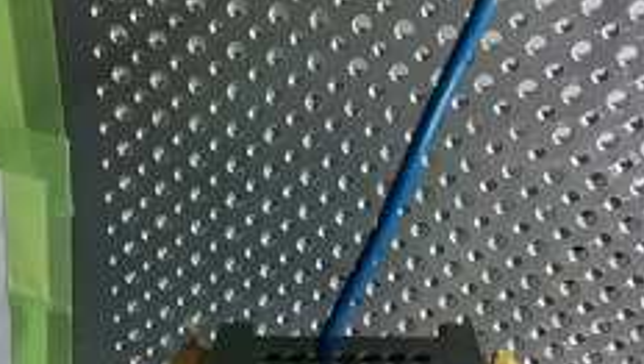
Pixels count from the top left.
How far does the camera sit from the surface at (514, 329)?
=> approx. 44.4 centimetres
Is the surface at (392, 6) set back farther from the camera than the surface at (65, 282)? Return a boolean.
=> false
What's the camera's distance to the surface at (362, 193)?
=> approx. 43.0 centimetres
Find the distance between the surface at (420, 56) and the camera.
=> approx. 40.0 centimetres
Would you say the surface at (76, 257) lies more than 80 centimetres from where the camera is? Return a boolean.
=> false
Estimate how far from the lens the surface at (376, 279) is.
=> approx. 44.8 centimetres
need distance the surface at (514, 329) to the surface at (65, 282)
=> approx. 26.1 centimetres
